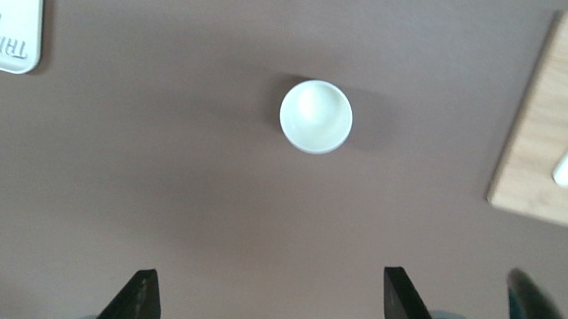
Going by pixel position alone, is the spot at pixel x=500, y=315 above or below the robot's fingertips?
Below.
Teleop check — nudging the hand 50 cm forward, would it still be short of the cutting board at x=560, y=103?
No.
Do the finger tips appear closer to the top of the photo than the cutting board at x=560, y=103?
No.
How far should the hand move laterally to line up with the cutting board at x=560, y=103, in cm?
right 31.8
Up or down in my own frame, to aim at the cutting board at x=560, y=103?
up
